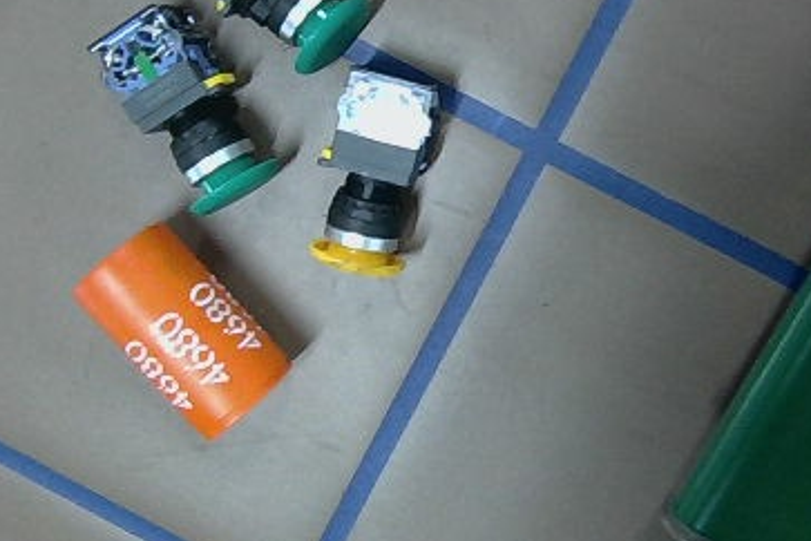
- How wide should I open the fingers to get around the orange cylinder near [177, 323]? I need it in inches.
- For the orange cylinder near [177, 323], the width is 1.8 in.
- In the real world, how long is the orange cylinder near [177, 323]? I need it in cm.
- The longest side of the orange cylinder near [177, 323] is approximately 8.0 cm.
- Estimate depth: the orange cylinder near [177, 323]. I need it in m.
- The camera sees the orange cylinder near [177, 323] at a depth of 0.396 m.
